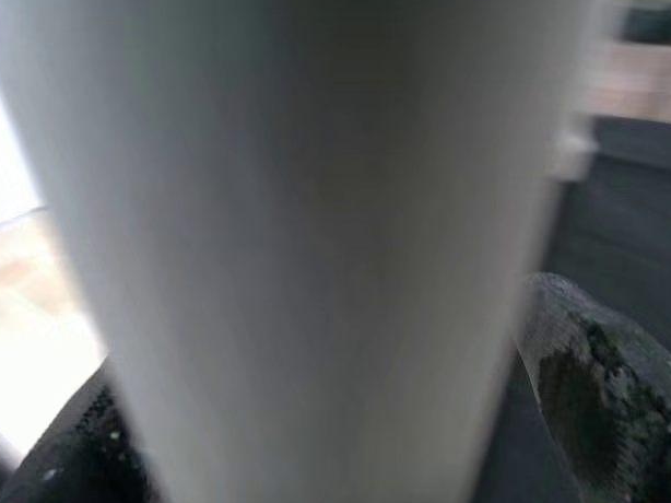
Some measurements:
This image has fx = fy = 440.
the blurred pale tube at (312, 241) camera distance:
5 cm
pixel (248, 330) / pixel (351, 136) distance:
3 cm
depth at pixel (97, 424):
6 cm
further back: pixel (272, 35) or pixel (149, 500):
pixel (149, 500)
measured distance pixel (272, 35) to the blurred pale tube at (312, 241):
2 cm
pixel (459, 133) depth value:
4 cm
